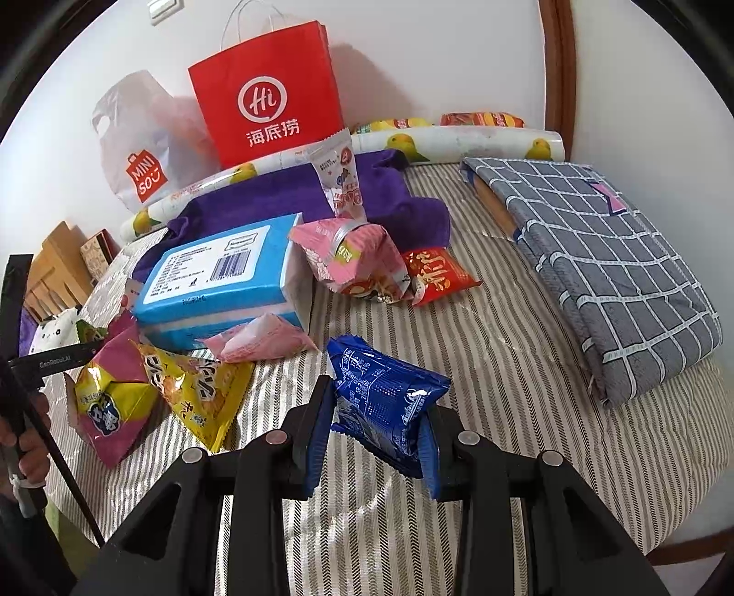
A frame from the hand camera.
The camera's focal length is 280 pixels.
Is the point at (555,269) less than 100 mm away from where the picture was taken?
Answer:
No.
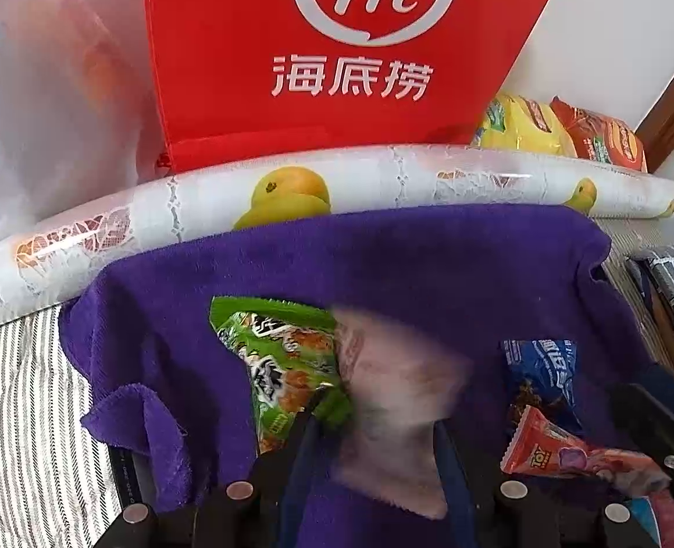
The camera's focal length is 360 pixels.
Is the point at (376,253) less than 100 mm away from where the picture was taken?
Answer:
No.
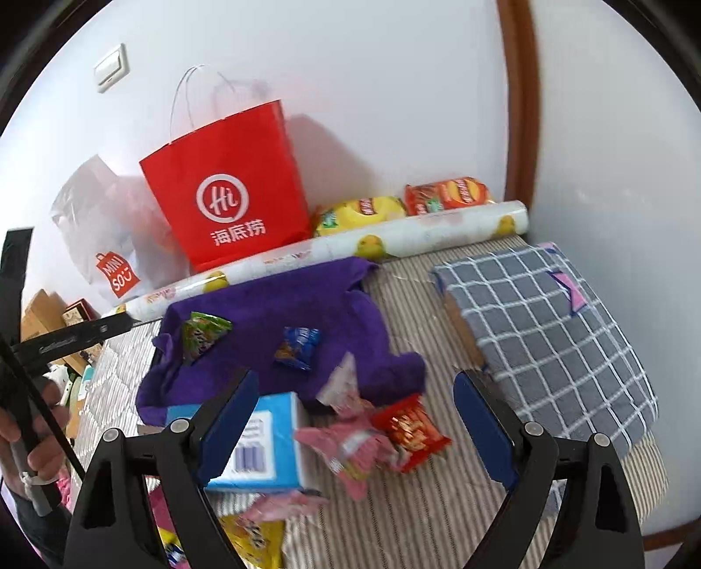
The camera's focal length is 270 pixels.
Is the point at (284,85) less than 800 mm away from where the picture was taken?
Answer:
Yes.
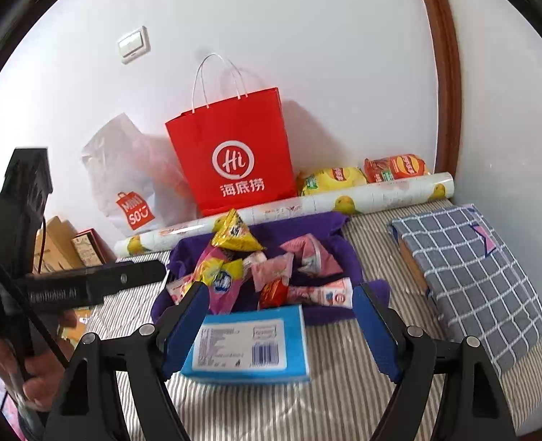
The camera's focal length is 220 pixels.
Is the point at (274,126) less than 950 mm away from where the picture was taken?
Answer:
Yes.
